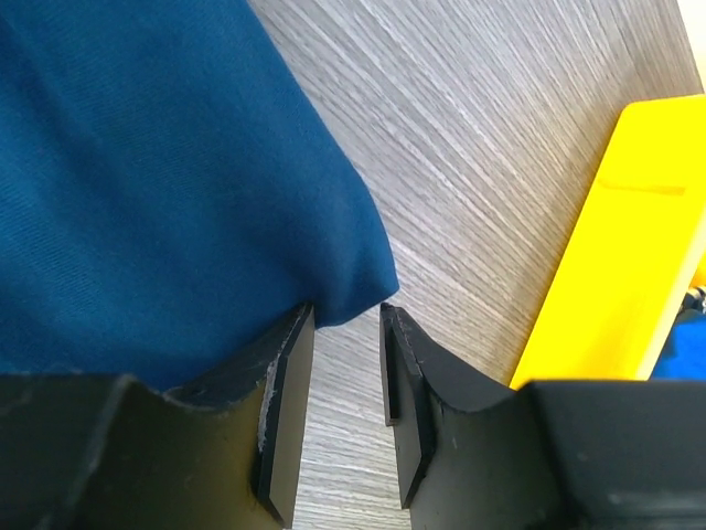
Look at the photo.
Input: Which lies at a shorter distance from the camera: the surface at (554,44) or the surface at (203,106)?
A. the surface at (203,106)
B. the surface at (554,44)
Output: A
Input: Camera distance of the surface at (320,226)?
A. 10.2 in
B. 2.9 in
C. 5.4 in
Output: C
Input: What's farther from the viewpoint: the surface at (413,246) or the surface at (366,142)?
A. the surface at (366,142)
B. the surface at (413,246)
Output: B
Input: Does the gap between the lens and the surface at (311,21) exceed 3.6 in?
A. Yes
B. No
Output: A
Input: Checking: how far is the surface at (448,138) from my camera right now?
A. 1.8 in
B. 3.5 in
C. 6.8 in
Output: C
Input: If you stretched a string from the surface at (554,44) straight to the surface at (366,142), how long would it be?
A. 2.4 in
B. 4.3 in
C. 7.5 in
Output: B
